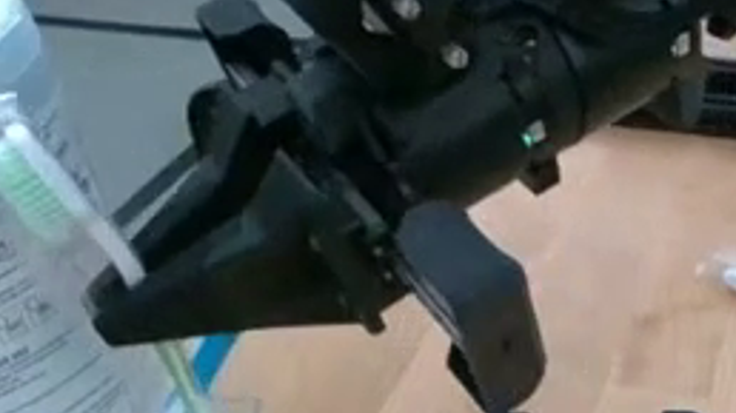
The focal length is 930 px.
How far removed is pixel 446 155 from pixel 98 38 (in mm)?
3104

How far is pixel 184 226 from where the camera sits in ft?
0.934

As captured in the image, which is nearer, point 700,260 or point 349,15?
point 349,15

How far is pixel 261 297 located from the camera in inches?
10.80

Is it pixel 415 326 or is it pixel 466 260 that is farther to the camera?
pixel 415 326

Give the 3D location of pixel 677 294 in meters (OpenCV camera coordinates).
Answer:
(0.157, 0.045, 0.450)

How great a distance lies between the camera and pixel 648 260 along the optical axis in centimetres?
47.6

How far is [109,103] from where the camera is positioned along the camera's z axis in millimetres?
2771

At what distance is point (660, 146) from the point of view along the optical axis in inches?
22.38

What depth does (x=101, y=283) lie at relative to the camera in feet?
0.913

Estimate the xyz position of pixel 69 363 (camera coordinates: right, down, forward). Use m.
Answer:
(-0.096, 0.052, 0.316)

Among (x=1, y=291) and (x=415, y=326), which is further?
(x=415, y=326)

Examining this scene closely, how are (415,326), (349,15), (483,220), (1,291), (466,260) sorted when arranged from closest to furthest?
(466,260) → (349,15) → (1,291) → (415,326) → (483,220)

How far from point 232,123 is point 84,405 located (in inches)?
4.50

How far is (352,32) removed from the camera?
0.794 feet

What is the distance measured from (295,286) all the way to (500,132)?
7.5cm

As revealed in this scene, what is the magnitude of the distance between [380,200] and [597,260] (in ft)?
0.835

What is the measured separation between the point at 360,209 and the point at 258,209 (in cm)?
3.0

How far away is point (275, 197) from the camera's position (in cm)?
26.2

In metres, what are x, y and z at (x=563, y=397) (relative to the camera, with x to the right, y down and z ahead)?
(0.088, 0.086, 0.405)

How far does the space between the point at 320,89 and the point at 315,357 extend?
21.0 cm

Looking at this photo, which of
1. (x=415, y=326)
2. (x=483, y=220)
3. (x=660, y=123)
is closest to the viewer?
(x=415, y=326)

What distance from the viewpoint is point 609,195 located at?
53.4cm
